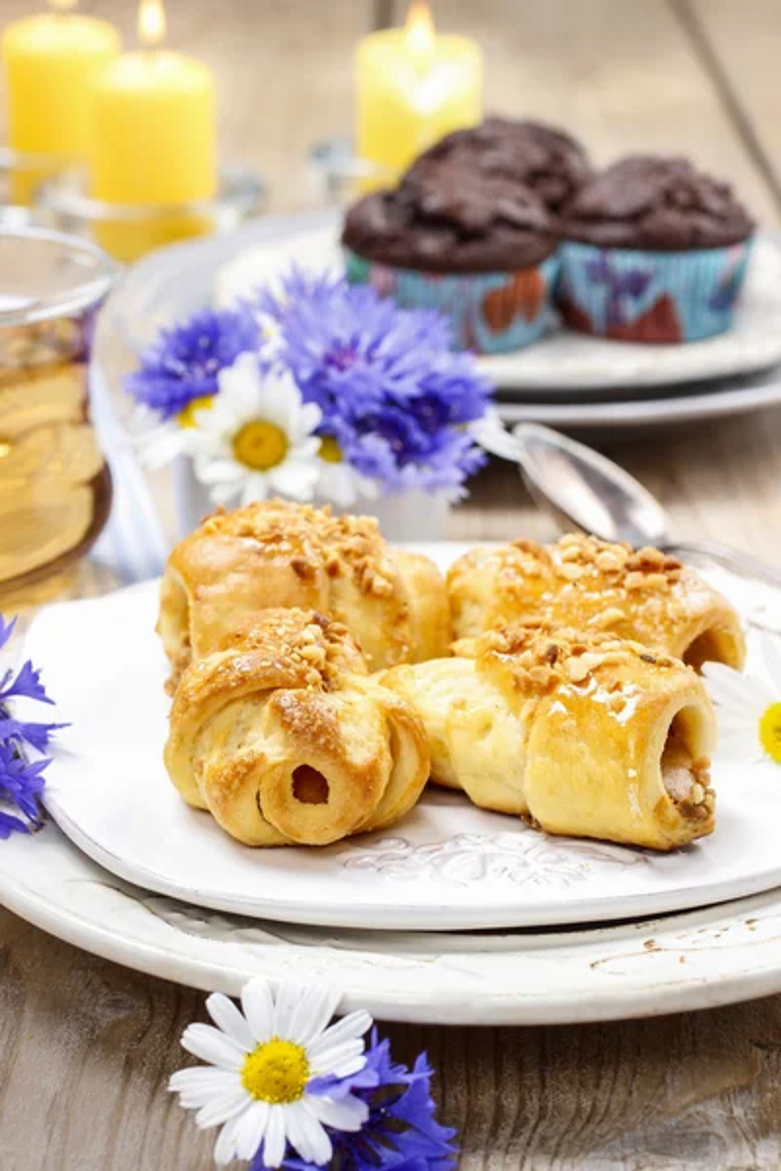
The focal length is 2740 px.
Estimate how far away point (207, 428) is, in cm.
76.5
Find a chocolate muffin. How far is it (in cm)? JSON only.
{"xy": [459, 250], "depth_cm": 92.9}
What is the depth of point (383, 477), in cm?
77.3
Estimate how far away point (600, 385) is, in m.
0.887
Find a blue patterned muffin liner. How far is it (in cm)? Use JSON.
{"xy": [471, 299], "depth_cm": 92.6}
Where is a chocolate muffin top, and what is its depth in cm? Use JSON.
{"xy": [453, 223], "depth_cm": 93.9}
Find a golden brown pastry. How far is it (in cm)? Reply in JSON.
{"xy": [571, 734], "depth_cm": 61.7}
